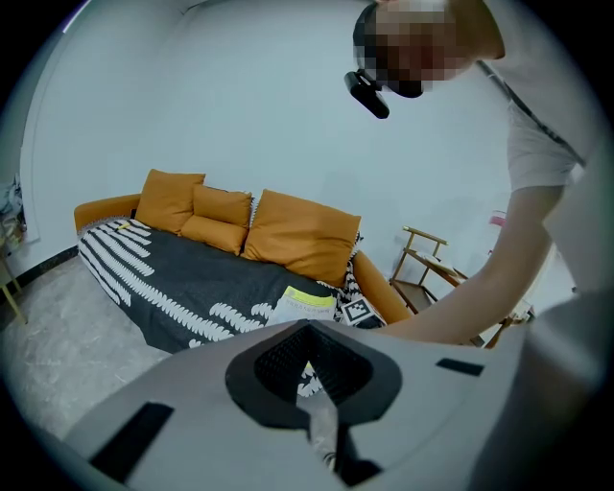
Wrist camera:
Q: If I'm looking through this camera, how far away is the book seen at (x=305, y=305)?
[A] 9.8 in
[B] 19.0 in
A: [B] 19.0 in
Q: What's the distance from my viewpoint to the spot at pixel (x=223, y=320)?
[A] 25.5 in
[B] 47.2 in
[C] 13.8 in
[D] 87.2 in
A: [C] 13.8 in
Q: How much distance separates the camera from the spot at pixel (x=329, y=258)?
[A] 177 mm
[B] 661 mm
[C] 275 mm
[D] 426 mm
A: [B] 661 mm
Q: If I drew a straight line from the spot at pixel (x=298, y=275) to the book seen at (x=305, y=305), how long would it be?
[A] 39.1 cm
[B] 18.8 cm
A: [B] 18.8 cm
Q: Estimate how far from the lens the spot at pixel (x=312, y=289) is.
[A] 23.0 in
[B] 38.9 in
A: [A] 23.0 in
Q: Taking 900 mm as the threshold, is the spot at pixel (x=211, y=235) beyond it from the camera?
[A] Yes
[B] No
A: [B] No
